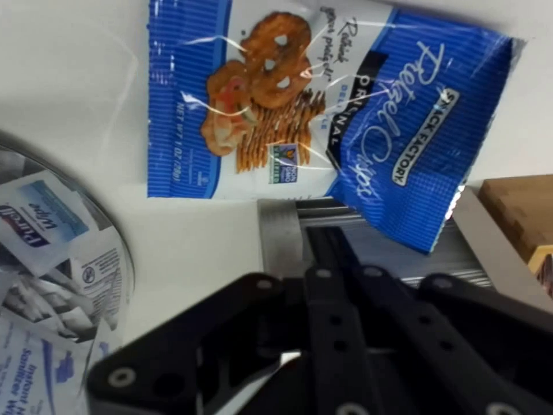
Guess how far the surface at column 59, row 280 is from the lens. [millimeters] about 204 millimeters
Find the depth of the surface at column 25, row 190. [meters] about 0.213 meters
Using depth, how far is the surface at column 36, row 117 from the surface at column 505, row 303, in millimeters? about 231 millimeters
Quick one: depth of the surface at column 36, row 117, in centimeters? about 22.2 centimeters
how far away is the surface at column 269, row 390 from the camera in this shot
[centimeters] about 8.5 centimeters
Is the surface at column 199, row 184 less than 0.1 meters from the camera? no
